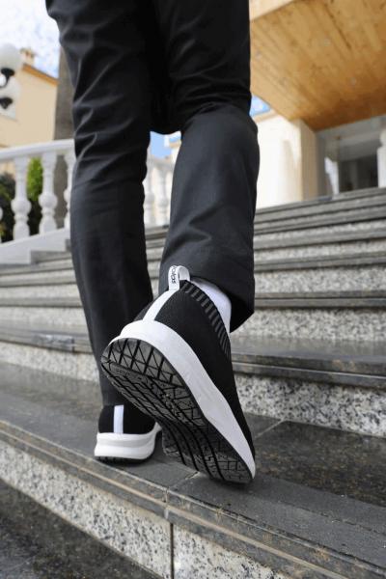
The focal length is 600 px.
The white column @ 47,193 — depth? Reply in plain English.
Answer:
About 14.2 feet.
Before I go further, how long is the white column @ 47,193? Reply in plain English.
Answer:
It comes to about 1.9 feet.
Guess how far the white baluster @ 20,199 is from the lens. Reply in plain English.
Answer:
About 13.9 feet.
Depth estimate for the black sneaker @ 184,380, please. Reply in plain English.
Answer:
2.4 feet, roughly.
